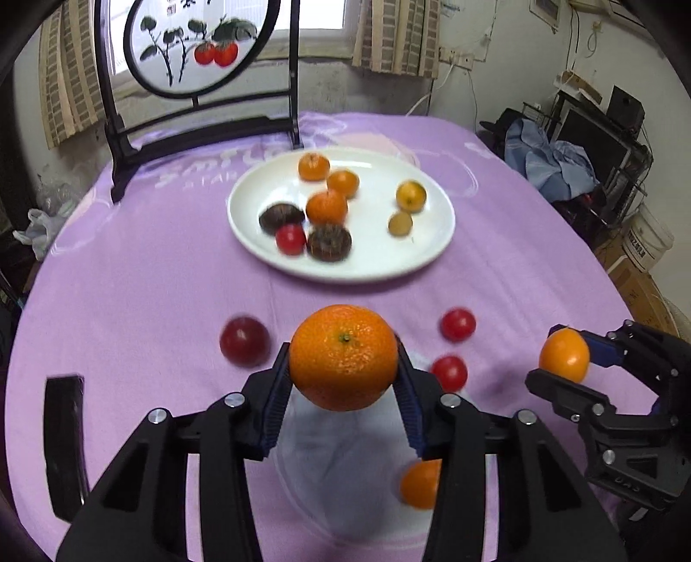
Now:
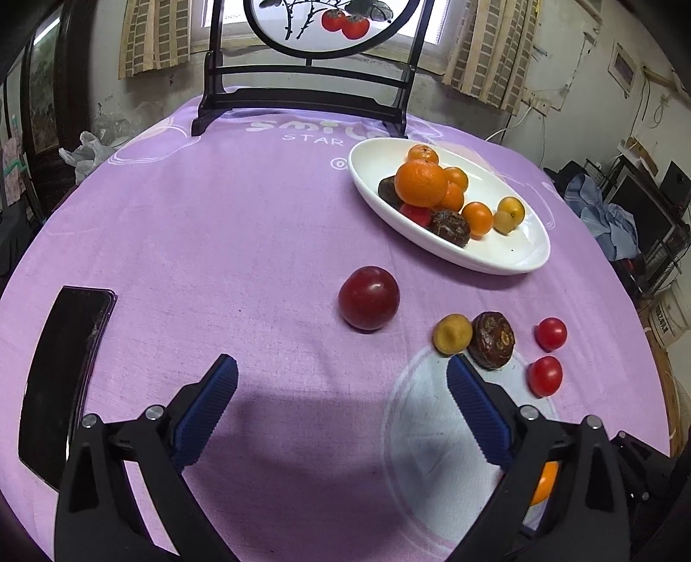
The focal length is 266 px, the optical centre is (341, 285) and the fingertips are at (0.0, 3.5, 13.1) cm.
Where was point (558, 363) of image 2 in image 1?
[459, 360]
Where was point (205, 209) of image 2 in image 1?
[126, 283]
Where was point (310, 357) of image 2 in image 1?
[212, 397]
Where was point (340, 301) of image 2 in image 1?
[222, 349]
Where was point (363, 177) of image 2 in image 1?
[241, 217]
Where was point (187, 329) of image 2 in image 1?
[130, 392]
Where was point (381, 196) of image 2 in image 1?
[261, 230]
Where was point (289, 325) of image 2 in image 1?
[193, 375]
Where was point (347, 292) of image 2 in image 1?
[222, 342]
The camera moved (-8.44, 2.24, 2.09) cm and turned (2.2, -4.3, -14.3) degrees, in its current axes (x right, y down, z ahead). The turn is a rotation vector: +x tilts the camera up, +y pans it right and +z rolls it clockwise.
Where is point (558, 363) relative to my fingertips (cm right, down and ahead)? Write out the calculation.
Match in image 1: (459, 360)
Lens distortion: too large to triangulate
Depth ~ 14.7 cm
Right of the camera ~ 16.6 cm
Down from the camera ~ 6.0 cm
From the fingertips = (right, down, depth) - fingertips = (16.6, 6.0, 14.7) - (0.0, 3.5, 13.1) = (16.6, 2.5, 1.6) cm
Between the fingers? no
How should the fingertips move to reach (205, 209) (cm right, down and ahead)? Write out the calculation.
Match in image 1: (126, 283)
Lens distortion: too large to triangulate
Depth ~ 21.6 cm
Right of the camera ~ -12.6 cm
Down from the camera ~ -7.0 cm
From the fingertips = (right, down, depth) - fingertips = (-12.6, -7.0, 21.6) - (0.0, 3.5, 13.1) = (-12.6, -10.5, 8.5) cm
Between the fingers? no
